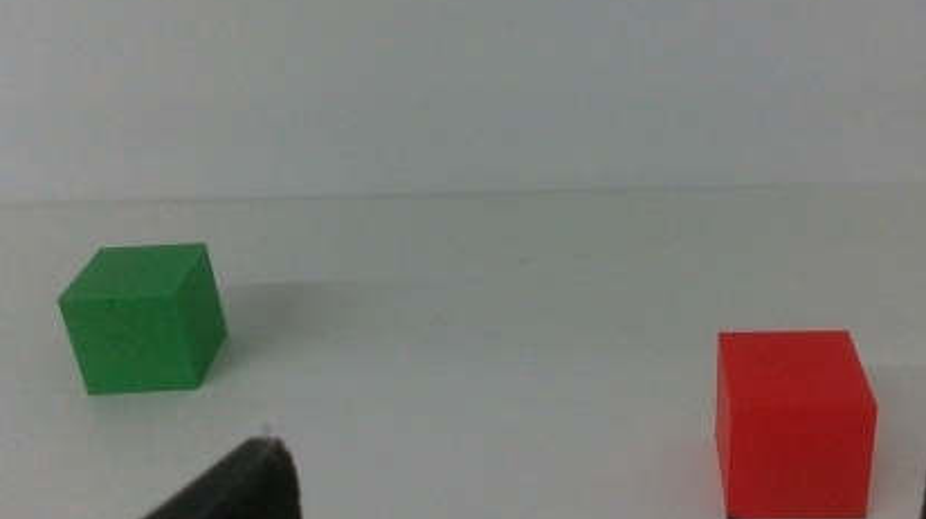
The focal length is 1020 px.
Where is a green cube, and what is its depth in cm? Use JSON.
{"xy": [140, 317], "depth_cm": 44.9}
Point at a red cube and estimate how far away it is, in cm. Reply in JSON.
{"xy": [794, 423], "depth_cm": 35.0}
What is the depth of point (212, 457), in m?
0.41
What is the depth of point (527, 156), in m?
0.63
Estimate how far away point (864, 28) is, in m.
0.60
